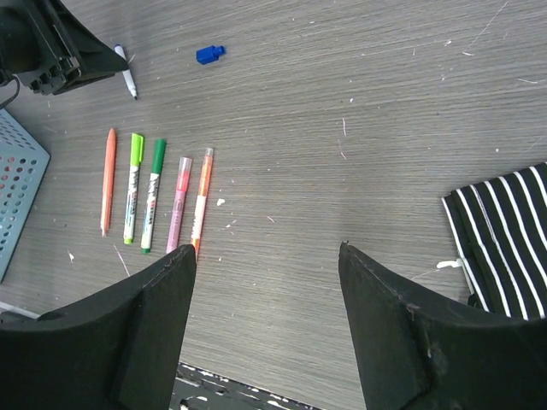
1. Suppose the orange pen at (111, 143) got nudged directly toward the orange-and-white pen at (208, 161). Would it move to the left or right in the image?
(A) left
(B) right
B
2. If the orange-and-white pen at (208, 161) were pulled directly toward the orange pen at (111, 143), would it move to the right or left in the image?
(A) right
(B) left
B
